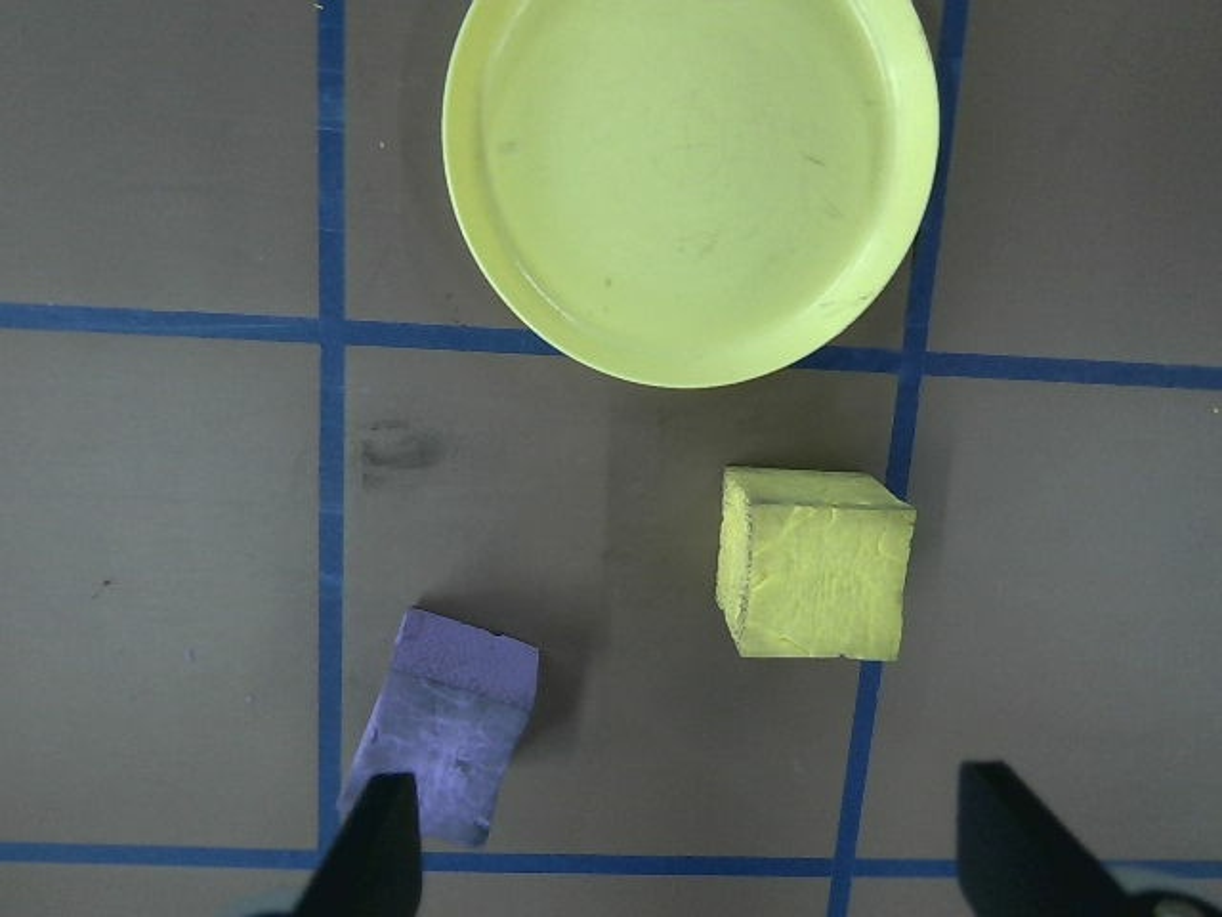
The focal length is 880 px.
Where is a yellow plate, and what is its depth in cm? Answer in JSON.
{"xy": [692, 180], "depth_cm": 34.7}
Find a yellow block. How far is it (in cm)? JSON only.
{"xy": [816, 564], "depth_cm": 32.4}
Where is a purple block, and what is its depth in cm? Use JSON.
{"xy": [445, 726], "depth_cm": 32.8}
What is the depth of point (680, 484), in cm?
37.5
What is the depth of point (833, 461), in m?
0.376
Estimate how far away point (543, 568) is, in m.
0.379
